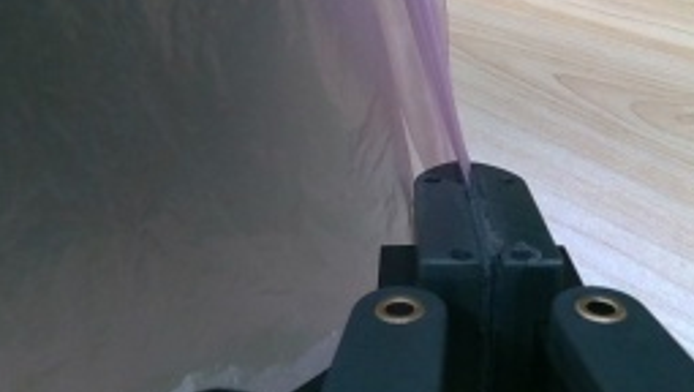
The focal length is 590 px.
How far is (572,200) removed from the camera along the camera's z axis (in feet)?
0.735

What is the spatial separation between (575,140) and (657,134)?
33 millimetres

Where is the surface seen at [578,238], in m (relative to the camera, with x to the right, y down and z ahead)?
(0.087, 0.016, 0.213)

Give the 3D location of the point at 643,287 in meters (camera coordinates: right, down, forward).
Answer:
(0.103, 0.032, 0.195)

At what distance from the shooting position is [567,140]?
0.790 ft

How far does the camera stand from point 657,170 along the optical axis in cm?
21.9

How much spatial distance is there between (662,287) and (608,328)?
14.9 cm

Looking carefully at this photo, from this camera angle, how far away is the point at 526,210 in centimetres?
9.2

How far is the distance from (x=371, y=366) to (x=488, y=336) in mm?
25

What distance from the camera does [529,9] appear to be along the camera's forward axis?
297 mm

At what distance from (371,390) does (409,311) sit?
1.6 centimetres

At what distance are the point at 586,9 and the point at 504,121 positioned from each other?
83 mm

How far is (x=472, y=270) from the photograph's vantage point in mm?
79

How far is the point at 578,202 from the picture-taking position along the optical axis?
0.222 meters

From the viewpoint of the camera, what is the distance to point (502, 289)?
0.258 ft

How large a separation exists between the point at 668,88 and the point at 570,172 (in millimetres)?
61

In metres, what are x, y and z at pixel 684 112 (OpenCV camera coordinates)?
(0.141, -0.034, 0.230)

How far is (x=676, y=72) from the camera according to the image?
24.3cm
